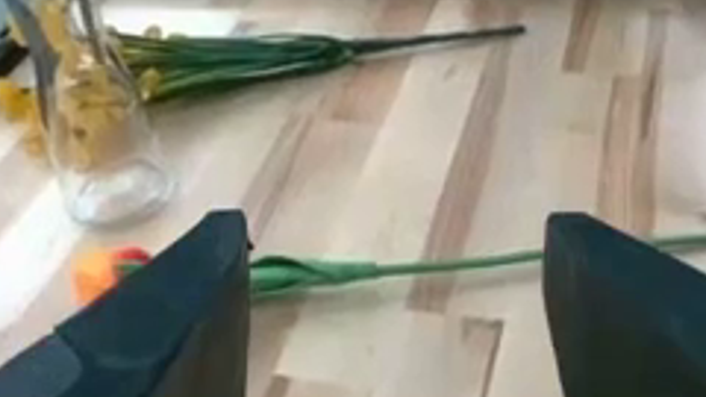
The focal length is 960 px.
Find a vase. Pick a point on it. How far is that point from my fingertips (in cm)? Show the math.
Where the fingertips would meet: at (402, 250), depth ≈ 11.0 cm
Vase: at (101, 136), depth ≈ 47.7 cm
Forward = object depth - fingertip depth = 47.7 - 11.0 = 36.7 cm
Right of the fingertips ≈ -11.6 cm
Down from the fingertips ≈ 0.7 cm
Total distance = √(forward² + right² + down²) = √(36.7² + (-11.6)² + 0.7²) = 38.5 cm
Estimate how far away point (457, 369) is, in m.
0.378
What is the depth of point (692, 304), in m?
0.081
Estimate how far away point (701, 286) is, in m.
0.085
